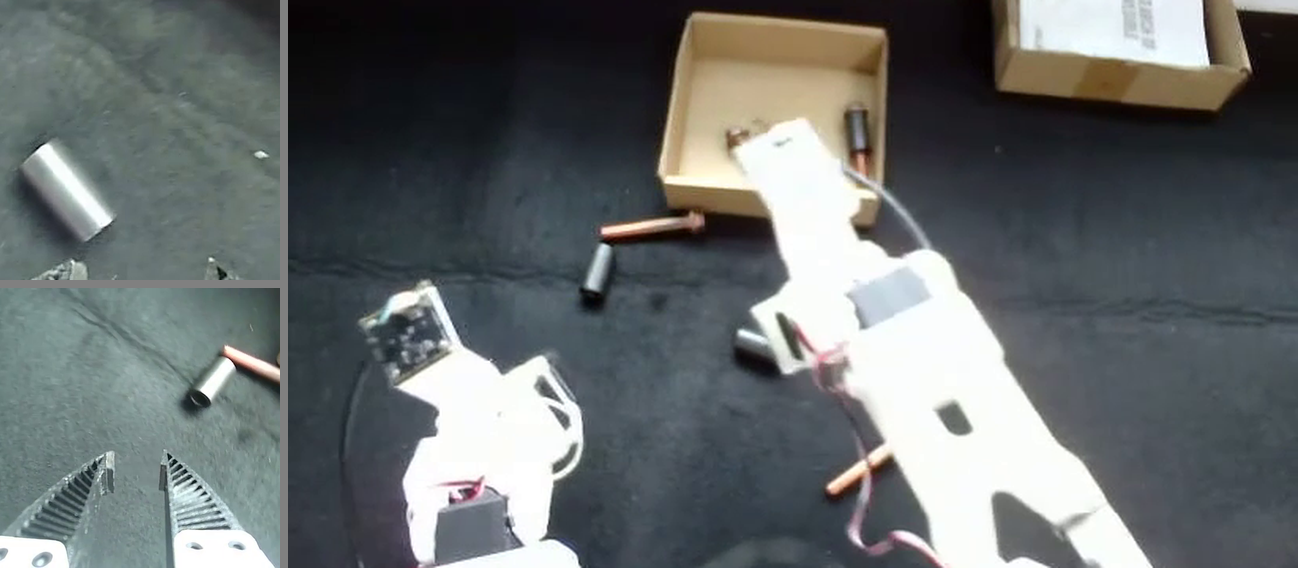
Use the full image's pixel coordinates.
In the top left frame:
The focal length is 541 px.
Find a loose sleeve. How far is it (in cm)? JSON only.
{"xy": [67, 191], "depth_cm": 19.1}
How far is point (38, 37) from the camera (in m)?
0.20
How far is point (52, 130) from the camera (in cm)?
19.9
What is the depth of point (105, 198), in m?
0.20
